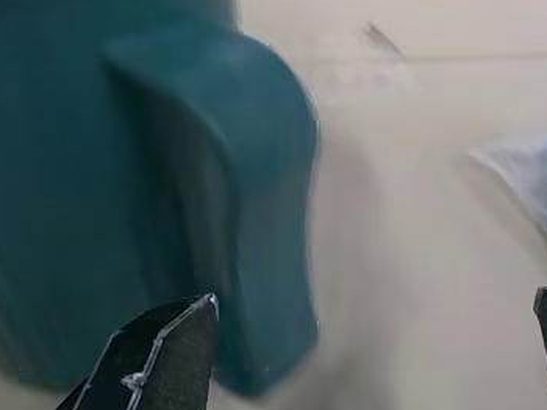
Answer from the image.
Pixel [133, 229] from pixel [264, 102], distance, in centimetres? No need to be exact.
4cm.

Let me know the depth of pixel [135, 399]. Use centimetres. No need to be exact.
7cm.

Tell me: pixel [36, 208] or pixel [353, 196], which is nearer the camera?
Pixel [36, 208].

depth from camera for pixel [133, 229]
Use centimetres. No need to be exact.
11cm.

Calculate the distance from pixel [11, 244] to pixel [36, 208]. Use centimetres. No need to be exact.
1cm.

